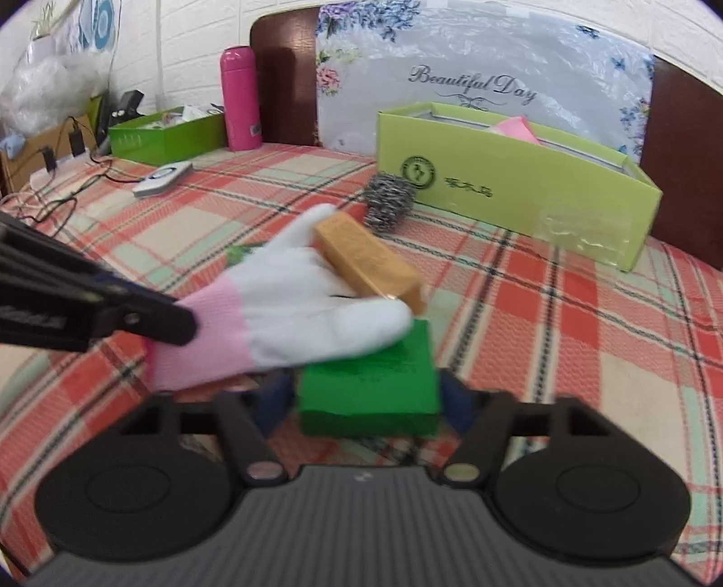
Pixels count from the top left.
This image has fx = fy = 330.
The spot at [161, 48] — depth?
58.3 cm
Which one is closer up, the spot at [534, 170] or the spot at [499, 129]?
the spot at [534, 170]
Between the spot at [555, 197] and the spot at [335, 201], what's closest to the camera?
the spot at [555, 197]
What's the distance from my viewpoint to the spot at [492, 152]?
26.0 cm
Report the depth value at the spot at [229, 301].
16.2 cm
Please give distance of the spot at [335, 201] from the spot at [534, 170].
19.5 cm
